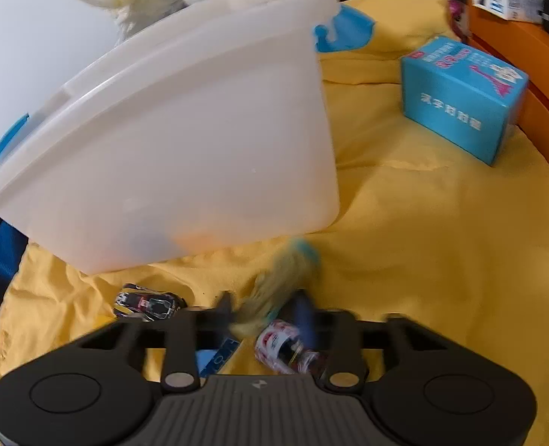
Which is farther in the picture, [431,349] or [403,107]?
[403,107]

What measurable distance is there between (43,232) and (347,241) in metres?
0.223

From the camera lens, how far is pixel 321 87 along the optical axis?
0.359 ft

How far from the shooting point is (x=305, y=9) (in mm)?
71

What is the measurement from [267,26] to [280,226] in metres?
0.122

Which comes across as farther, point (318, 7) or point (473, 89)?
point (473, 89)

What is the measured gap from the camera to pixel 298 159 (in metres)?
0.134

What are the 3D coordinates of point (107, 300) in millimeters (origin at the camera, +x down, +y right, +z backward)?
(61, -130, -185)

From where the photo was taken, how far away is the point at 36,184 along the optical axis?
0.117 meters

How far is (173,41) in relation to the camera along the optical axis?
2.85 inches

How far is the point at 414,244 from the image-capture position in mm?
154

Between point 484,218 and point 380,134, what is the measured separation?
0.361ft

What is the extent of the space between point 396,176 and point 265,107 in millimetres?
120

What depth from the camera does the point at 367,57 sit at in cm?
25.5

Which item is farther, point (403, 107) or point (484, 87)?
point (403, 107)

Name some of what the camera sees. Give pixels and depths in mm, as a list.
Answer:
- blurred pale-yellow toy [286, 276]: 156 mm

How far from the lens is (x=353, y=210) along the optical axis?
0.595 ft

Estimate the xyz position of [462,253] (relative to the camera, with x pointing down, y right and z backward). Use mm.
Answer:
(18, 113, -140)
